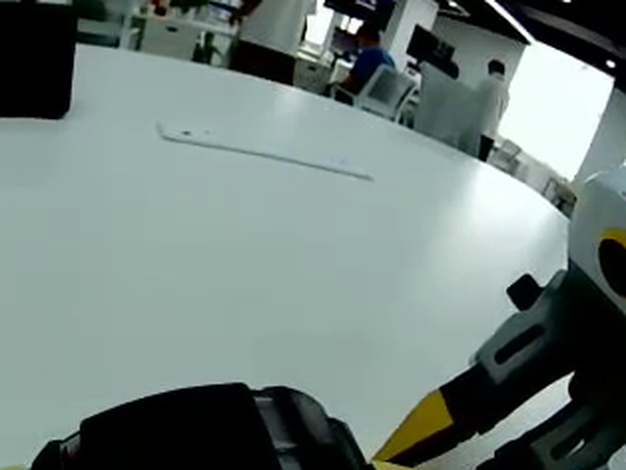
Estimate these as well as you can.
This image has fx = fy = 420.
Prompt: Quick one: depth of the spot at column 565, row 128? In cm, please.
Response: Approximately 493.3 cm

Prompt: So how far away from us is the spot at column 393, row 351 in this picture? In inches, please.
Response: Approximately 10.4 in

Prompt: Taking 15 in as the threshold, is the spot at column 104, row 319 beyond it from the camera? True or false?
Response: False

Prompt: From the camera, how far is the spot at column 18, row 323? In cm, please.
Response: Approximately 15.8 cm

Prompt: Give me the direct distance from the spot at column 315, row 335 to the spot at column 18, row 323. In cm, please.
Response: Approximately 16.3 cm

